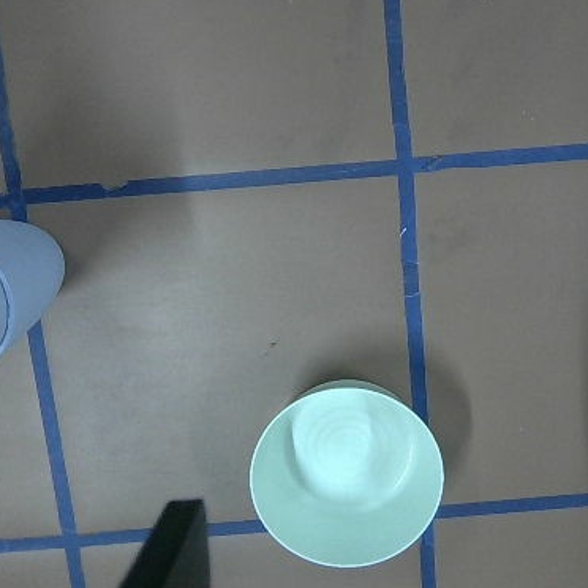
Question: Could you tell me how far to the left or right the mint-green bowl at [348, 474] is from the fingers? Answer in a sentence.
Answer: The lateral move that lines the hand up with the mint-green bowl is 29 mm to the left.

Question: Along the line the hand is pointing, how far ahead of the fingertips does the mint-green bowl lie? Answer in a sentence.
Answer: Looking down the gripper's axis, the fingertips are behind the mint-green bowl by 322 mm.

